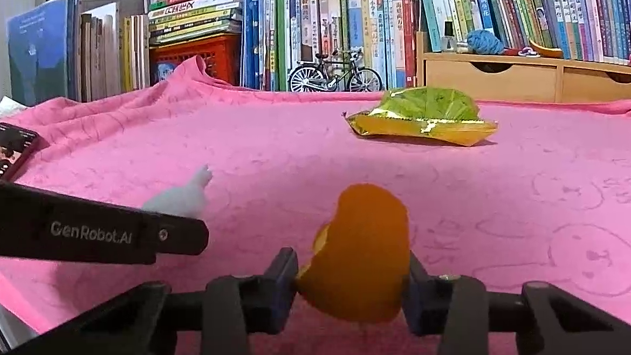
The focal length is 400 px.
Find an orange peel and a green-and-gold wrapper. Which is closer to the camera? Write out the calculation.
Orange peel: at (357, 254), depth ≈ 11.7 cm
Green-and-gold wrapper: at (425, 119), depth ≈ 40.2 cm
Comparison: 11.7 < 40.2
Closer: orange peel
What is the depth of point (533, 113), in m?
0.57
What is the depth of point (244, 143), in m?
0.46
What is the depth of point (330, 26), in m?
0.77
